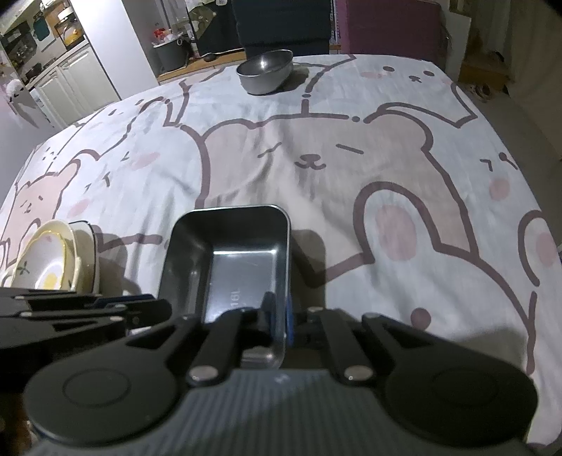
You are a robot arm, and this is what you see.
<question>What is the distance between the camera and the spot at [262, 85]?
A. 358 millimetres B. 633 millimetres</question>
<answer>A.</answer>
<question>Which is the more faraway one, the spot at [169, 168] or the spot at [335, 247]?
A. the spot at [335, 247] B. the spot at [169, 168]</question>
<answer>B.</answer>
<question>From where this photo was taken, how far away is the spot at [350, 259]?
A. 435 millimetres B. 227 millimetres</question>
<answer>B.</answer>
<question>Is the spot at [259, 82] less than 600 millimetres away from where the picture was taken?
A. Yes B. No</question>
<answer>A.</answer>
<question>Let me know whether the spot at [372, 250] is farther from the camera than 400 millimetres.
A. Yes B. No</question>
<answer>B.</answer>
